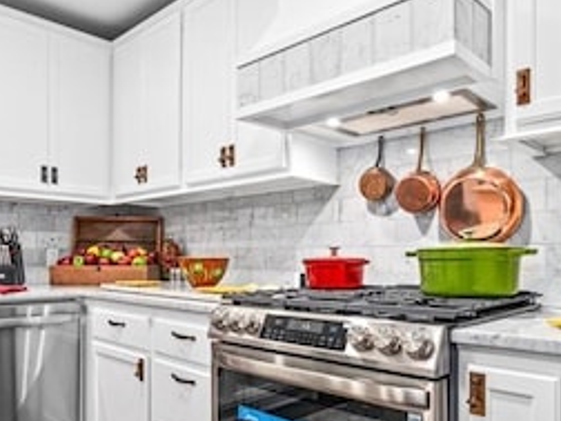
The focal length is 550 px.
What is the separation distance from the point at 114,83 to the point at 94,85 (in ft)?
0.38

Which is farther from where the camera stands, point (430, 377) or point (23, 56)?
point (23, 56)

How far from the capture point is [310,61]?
1938mm

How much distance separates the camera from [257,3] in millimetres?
2482

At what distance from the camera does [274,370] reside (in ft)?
5.20

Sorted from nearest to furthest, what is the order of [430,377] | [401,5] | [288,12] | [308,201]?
1. [430,377]
2. [401,5]
3. [288,12]
4. [308,201]

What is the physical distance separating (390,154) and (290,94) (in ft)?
1.87

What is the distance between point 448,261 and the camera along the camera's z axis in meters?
1.63

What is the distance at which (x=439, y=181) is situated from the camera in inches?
84.0

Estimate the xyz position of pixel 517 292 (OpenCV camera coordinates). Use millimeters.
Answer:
(732, 264, 1746)

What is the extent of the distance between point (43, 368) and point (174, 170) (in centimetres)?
115

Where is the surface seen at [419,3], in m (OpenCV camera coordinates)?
(0.39, -0.59, 1.67)

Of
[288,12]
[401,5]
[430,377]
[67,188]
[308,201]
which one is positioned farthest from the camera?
[67,188]

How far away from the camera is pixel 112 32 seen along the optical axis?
3.52 meters

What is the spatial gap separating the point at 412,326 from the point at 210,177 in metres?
1.51

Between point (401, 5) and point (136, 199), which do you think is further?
point (136, 199)

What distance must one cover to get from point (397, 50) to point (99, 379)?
6.38 feet

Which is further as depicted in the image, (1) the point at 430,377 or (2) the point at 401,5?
(2) the point at 401,5

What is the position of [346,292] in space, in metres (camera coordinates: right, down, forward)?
(0.22, 0.28, 1.87)

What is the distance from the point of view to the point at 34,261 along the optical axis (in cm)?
323

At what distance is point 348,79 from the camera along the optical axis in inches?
70.7

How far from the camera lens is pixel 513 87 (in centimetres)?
164

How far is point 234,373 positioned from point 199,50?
5.44 ft
